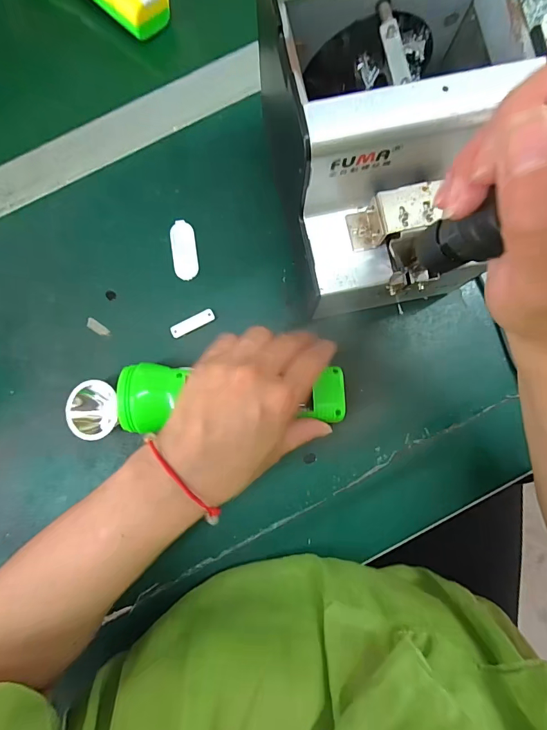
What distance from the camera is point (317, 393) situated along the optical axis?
0.286 meters

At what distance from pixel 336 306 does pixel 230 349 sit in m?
0.121

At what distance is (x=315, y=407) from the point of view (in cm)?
28.4

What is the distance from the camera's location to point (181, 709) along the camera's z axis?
0.189 metres

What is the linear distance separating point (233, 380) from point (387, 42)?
203 mm

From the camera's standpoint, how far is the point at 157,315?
12.74 inches

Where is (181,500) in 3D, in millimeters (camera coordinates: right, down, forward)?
(-49, 73, 207)

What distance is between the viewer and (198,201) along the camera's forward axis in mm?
336

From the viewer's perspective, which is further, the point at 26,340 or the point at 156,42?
the point at 156,42

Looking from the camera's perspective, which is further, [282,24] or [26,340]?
[26,340]

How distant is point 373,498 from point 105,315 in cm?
27.1

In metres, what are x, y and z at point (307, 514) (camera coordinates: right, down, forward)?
(0.028, 0.121, 0.312)

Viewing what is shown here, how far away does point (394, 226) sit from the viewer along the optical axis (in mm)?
226

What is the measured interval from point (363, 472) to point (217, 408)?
0.155 metres

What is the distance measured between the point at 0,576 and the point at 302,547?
0.668 feet

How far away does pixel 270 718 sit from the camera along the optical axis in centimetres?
18.9

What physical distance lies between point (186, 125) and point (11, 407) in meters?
0.290

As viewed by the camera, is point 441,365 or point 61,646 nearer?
point 61,646

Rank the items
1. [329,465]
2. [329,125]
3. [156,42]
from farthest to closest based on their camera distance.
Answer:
[156,42] > [329,465] > [329,125]

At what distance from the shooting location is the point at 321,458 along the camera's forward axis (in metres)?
0.317

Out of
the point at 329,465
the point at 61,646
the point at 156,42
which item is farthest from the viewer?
the point at 156,42

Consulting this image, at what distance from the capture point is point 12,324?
1.059 feet

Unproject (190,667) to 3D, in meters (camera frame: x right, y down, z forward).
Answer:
(-0.045, 0.166, 0.211)
